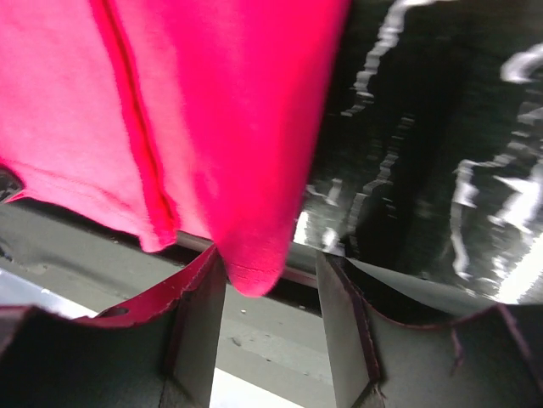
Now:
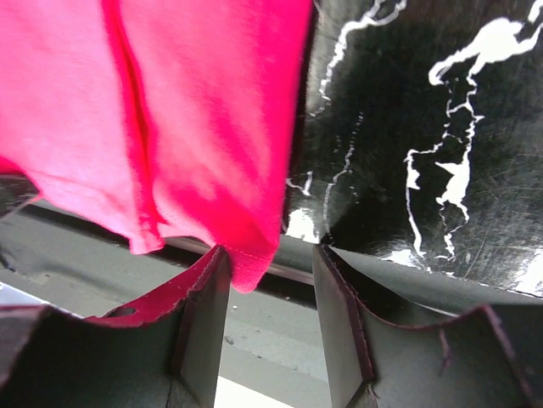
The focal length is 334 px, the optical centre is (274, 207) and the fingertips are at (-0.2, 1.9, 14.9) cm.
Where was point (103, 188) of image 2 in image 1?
[98, 184]
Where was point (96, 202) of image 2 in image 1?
[91, 199]
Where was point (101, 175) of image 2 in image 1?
[95, 171]
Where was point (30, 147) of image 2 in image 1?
[11, 139]
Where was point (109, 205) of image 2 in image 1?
[108, 202]
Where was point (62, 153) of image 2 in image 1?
[48, 146]
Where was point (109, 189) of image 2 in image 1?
[107, 186]
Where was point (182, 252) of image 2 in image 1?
[190, 252]
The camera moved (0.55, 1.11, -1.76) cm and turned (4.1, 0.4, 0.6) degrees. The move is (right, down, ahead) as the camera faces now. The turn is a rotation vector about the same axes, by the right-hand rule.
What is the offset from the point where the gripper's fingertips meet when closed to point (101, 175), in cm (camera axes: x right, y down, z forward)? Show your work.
Match in image 1: (95, 171)
Lens distortion: small
With the camera's turn undone = (95, 171) rotated by (-4.1, -0.4, -0.6) degrees = (93, 197)
Parallax in y = 197 - 175 = 22 px
Pixels from centre = 197 - 207 = -10 px
Depth = (focal length · move down - pixels from centre · move ahead) / parallax = (334 · 1.11 - (-10) · (-1.76)) / 22 = (370.74 - 17.6) / 22 = 353.14 / 22 = 16.1 cm
Right of the camera = (x - centre x) · depth / focal length = (101 - 274) · 16.1 / 334 = -8.3 cm
Down from the camera = (y - centre y) · depth / focal length = (175 - 207) · 16.1 / 334 = -1.5 cm
Offset = (right, down, depth) - fingertips = (-8.3, -1.5, 16.1) - (-0.2, 1.9, 14.9) = (-8.1, -3.4, 1.2) cm
Between the fingers? no
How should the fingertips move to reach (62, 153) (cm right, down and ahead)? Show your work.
Match in image 1: (48, 146)
Lens distortion: small
With the camera's turn undone = (48, 146) rotated by (-4.1, -0.4, -0.6) degrees = (46, 173)
Parallax in y = 173 - 153 = 20 px
Pixels from centre = 173 - 207 = -34 px
Depth = (focal length · move down - pixels from centre · move ahead) / parallax = (334 · 1.11 - (-34) · (-1.76)) / 20 = (370.74 - 59.84) / 20 = 310.9 / 20 = 15.5 cm
Right of the camera ≈ -10.0 cm
Down from the camera ≈ -2.6 cm
Offset = (right, down, depth) - fingertips = (-10.0, -2.6, 15.5) - (-0.2, 1.9, 14.9) = (-9.8, -4.5, 0.6) cm
Between the fingers? no
